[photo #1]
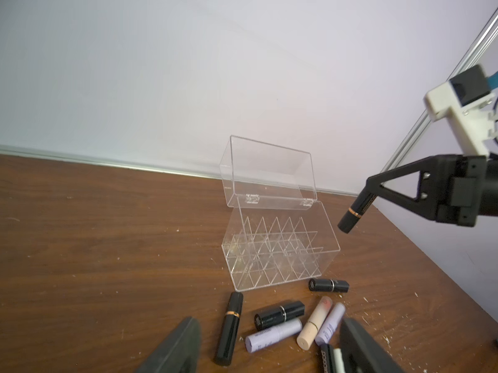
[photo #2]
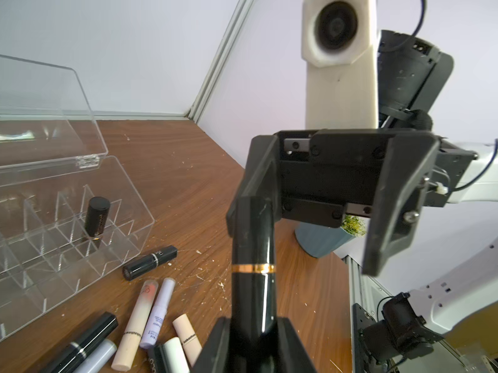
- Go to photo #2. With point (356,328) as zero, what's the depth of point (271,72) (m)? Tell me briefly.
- By about 0.196m.
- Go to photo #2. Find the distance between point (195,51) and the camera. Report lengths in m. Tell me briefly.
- Approximately 0.611m.
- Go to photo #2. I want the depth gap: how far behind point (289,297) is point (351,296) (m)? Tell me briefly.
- 0.132m, approximately.
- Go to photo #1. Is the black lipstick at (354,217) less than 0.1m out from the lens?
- No.
